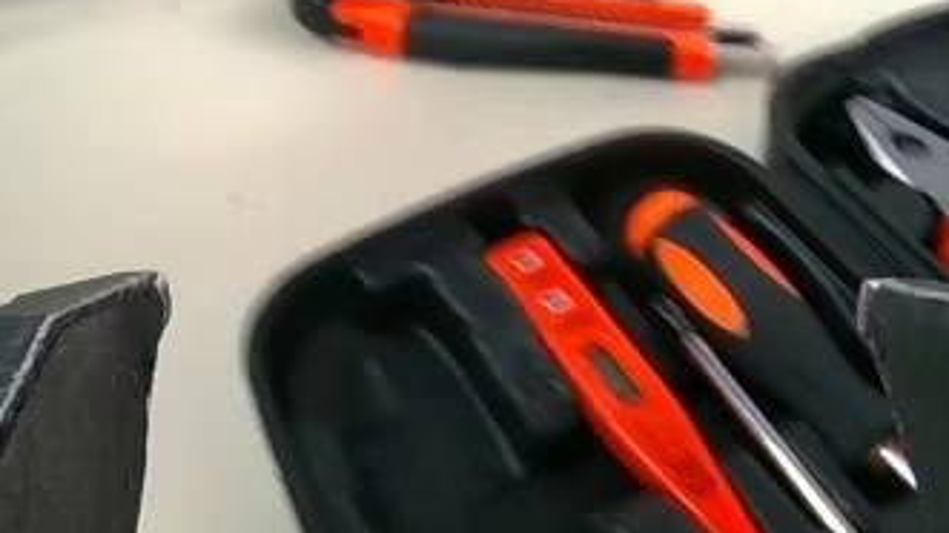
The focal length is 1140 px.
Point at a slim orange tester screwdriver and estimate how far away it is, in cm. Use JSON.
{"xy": [614, 382], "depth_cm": 25.3}
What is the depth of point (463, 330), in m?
0.269
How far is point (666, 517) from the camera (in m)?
0.231
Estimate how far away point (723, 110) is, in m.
0.324
